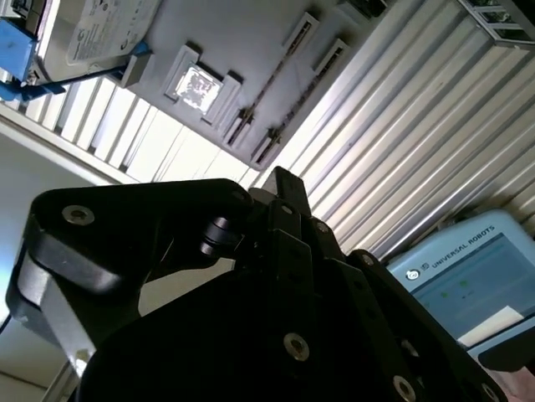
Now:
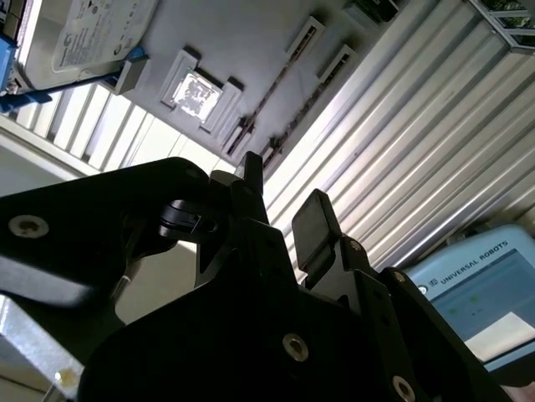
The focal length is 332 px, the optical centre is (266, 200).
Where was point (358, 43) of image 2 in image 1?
[350, 37]
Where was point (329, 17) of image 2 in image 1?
[323, 12]
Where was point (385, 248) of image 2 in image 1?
[380, 234]
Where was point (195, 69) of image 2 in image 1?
[196, 63]
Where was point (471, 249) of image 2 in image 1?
[460, 234]
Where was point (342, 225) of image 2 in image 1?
[336, 214]
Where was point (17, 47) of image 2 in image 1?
[37, 41]
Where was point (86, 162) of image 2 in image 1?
[92, 153]
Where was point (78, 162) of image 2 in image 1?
[84, 154]
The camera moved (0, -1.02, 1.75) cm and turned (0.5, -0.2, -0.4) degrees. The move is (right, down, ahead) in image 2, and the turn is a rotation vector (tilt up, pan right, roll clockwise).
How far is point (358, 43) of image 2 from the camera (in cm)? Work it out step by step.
Same point in image 1: (350, 37)
Lens distortion: small
Without the rotation = (350, 37) rotated by (-0.5, 0.2, 0.4) degrees = (352, 41)
Shift in x = 352 - 358 = -6 px, too small to triangulate
Depth by eye: about 29.2 cm
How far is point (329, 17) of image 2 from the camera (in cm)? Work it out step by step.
Same point in image 1: (323, 12)
Lens distortion: small
Without the rotation = (323, 12) rotated by (-0.5, 0.2, 0.4) degrees = (325, 16)
Shift in x = 325 - 329 = -4 px, too small to triangulate
Depth by eye: about 28.2 cm
